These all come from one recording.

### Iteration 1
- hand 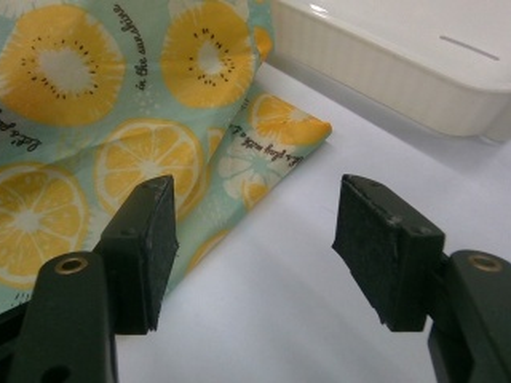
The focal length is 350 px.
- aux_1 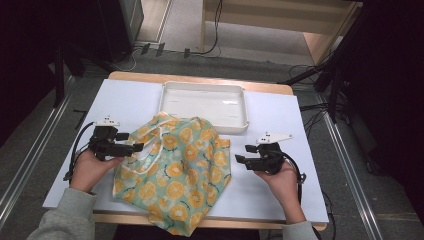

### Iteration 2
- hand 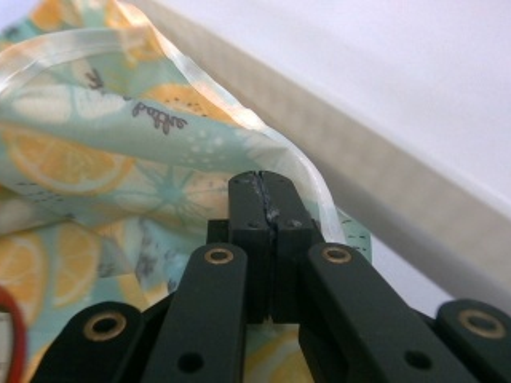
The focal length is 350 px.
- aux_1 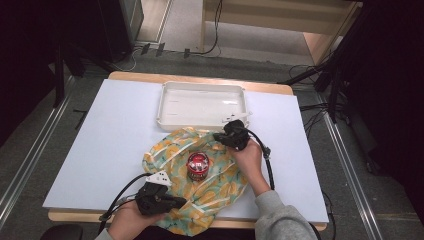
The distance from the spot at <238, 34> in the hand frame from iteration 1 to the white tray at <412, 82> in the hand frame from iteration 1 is 8.9 cm.
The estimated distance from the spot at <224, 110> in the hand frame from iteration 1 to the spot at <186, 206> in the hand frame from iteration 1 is 5.1 cm.
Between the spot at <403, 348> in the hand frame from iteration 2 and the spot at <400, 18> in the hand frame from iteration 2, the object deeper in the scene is the spot at <400, 18> in the hand frame from iteration 2.
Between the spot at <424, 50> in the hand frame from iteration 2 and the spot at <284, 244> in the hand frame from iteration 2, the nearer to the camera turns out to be the spot at <284, 244> in the hand frame from iteration 2.
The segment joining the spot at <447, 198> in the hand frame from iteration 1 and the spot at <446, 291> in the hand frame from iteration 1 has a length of 10.9 cm.
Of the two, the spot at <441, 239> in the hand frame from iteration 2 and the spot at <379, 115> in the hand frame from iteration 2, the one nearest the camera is the spot at <441, 239> in the hand frame from iteration 2.
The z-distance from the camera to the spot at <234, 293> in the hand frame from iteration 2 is 6.0 cm.
